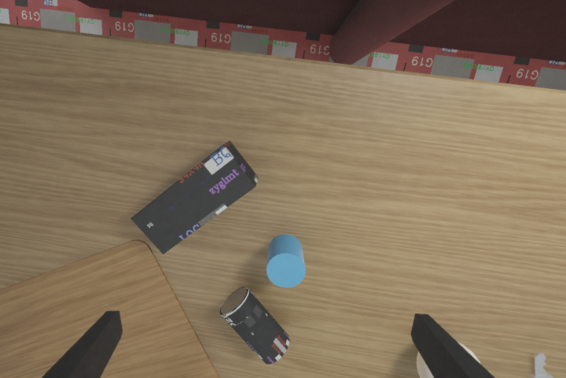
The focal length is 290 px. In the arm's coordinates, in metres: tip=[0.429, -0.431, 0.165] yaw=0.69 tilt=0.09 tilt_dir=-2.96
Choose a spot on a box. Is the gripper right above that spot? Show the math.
Box: pixel (196, 198)
Spot straight below the gripper: (274, 208)
Error right in the picture ≈ -0.046 m
Error up in the picture ≈ 0.015 m
Picture right, in the arm's axes = (cos(yaw), sin(yaw)) = (cos(0.69), sin(0.69)) = (0.771, 0.637)
Picture up, in the arm's axes = (-sin(yaw), cos(yaw)) = (-0.637, 0.771)
Move = error right × picture right + error up × picture up = -0.046 × (0.771, 0.637) + 0.015 × (-0.637, 0.771) = (-0.045, -0.018) m
Target = tip + move = (0.429, -0.431) + (-0.045, -0.018) = (0.384, -0.449) m
Distance to move = √((-0.045)² + (-0.018)²) = 0.048 m
Lined up (within 0.02 m)? 0.048 ≥ 0.02, so no
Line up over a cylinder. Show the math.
Cylinder: pixel (285, 261)
Spot straight below the gripper: (274, 208)
Error right in the picture ≈ 0.009 m
Error up in the picture ≈ -0.024 m
Picture right, in the arm's axes = (cos(yaw), sin(yaw)) = (cos(0.69), sin(0.69)) = (0.771, 0.637)
Picture up, in the arm's axes = (-sin(yaw), cos(yaw)) = (-0.637, 0.771)
Move = error right × picture right + error up × picture up = 0.009 × (0.771, 0.637) + (-0.024) × (-0.637, 0.771) = (0.022, -0.013) m
Target = tip + move = (0.429, -0.431) + (0.022, -0.013) = (0.451, -0.444) m
Distance to move = √(0.022² + (-0.013)²) = 0.026 m
Lined up before the move (within 0.02 m)? 0.026 ≥ 0.02, so no
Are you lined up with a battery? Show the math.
Battery: pixel (255, 325)
Spot straight below the gripper: (274, 208)
Error right in the picture ≈ -0.011 m
Error up in the picture ≈ -0.076 m
Picture right, in the arm's axes = (cos(yaw), sin(yaw)) = (cos(0.69), sin(0.69)) = (0.771, 0.637)
Picture up, in the arm's axes = (-sin(yaw), cos(yaw)) = (-0.637, 0.771)
Move = error right × picture right + error up × picture up = -0.011 × (0.771, 0.637) + (-0.076) × (-0.637, 0.771) = (0.040, -0.066) m
Target = tip + move = (0.429, -0.431) + (0.040, -0.066) = (0.469, -0.497) m
Distance to move = √(0.040² + (-0.066)²) = 0.077 m
Lined up (within 0.02 m)? 0.077 ≥ 0.02, so no
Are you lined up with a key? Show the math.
Key: pixel (539, 366)
Spot straight below the gripper: (274, 208)
Error right in the picture ≈ 0.199 m
Error up in the picture ≈ -0.115 m
Picture right, in the arm's axes = (cos(yaw), sin(yaw)) = (cos(0.69), sin(0.69)) = (0.771, 0.637)
Picture up, in the arm's axes = (-sin(yaw), cos(yaw)) = (-0.637, 0.771)
Move = error right × picture right + error up × picture up = 0.199 × (0.771, 0.637) + (-0.115) × (-0.637, 0.771) = (0.227, 0.038) m
Target = tip + move = (0.429, -0.431) + (0.227, 0.038) = (0.656, -0.393) m
Distance to move = √(0.227² + 0.038²) = 0.230 m
Lined up (within 0.02 m)? 0.230 ≥ 0.02, so no
